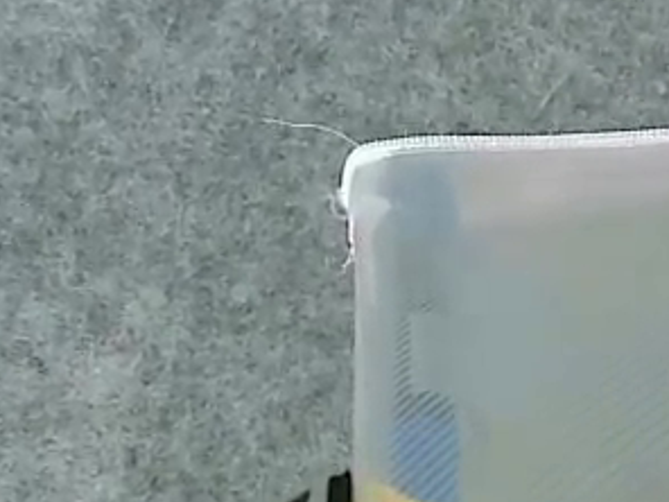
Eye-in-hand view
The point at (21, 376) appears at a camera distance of 26 centimetres.
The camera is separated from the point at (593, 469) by 19 centimetres.
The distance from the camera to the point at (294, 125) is 26 centimetres.
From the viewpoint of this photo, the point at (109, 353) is 26 centimetres away.
